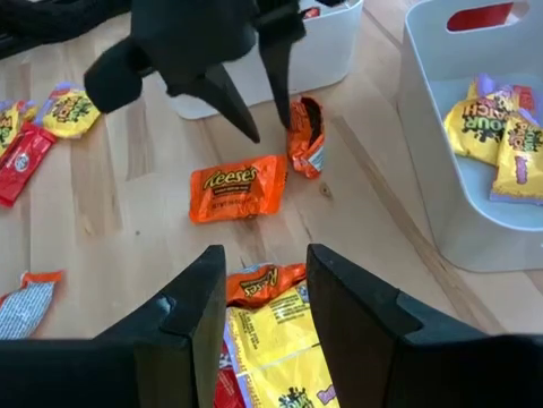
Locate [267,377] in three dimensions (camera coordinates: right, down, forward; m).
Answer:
(-0.003, 0.102, 0.218)

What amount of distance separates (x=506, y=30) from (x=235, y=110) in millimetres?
230

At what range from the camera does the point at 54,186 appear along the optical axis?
34.3 cm

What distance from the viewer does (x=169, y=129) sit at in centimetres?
36.2

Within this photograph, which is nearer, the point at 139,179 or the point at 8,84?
the point at 139,179

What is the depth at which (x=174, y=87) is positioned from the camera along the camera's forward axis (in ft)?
0.73

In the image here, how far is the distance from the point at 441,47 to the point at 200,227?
9.81 inches

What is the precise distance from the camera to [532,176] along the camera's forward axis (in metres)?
0.27

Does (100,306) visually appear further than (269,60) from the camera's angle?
Yes

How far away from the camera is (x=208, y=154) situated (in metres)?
0.34

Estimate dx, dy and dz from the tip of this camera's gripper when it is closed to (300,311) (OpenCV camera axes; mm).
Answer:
(17, 51, 133)

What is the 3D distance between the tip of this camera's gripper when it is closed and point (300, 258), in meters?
0.17

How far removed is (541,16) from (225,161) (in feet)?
0.89

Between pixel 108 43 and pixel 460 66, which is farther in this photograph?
pixel 108 43

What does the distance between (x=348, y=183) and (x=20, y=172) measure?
0.31 metres

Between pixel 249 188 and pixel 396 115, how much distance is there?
152 millimetres

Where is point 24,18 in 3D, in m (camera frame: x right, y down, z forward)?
(-0.317, -0.237, 0.443)

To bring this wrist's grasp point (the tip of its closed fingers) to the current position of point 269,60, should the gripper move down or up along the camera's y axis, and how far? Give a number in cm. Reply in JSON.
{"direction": "up", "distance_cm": 10.5}

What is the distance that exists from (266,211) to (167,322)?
0.22m

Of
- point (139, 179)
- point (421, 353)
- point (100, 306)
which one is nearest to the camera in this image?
point (421, 353)

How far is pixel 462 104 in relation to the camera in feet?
1.02

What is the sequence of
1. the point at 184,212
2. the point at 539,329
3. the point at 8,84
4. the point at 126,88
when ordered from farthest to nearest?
the point at 8,84 > the point at 184,212 > the point at 539,329 > the point at 126,88

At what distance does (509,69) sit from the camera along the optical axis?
1.111 ft

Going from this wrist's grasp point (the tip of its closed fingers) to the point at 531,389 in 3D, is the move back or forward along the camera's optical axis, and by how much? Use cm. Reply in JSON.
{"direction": "back", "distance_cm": 6.9}

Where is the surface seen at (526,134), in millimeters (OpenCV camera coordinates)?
(188, -52, 288)

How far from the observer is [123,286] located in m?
0.28

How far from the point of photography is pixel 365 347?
0.251ft
